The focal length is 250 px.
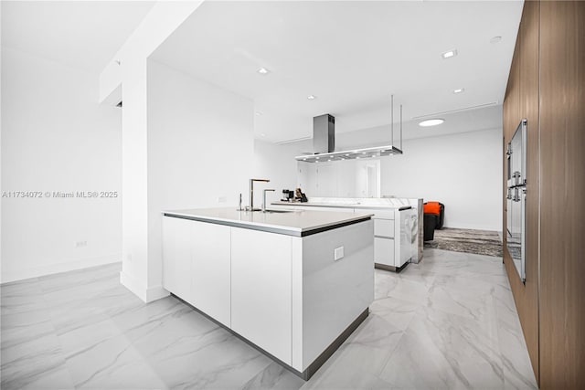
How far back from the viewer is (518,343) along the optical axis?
1.74 m

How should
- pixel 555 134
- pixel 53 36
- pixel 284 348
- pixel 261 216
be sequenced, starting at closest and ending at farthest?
pixel 555 134
pixel 284 348
pixel 261 216
pixel 53 36

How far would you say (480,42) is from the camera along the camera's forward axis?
232 centimetres

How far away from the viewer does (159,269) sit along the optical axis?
2592mm

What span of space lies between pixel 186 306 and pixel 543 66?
3.08m

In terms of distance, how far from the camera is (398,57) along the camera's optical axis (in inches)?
103

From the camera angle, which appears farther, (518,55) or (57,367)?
(518,55)

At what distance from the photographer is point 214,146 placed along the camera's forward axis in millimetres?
3094

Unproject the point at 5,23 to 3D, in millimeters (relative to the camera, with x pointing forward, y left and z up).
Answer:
(2607, 3048, 1822)

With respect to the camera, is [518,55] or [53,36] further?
[53,36]

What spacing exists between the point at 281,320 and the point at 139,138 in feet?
7.84

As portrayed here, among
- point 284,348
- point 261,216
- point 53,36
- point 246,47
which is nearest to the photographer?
point 284,348

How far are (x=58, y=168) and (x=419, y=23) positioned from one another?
15.2 feet

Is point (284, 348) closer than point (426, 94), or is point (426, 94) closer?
point (284, 348)

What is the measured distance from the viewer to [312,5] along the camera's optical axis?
1883mm

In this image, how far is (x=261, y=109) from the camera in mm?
4320

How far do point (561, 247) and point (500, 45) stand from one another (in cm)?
233

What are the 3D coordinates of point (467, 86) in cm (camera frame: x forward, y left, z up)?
(331, -236, 146)

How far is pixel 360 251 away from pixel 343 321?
1.70 feet

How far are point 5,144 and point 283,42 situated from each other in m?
3.62

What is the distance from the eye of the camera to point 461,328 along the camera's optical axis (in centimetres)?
195

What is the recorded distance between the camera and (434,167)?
24.7 feet

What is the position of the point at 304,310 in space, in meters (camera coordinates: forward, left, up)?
(1.35, -0.07, -0.63)
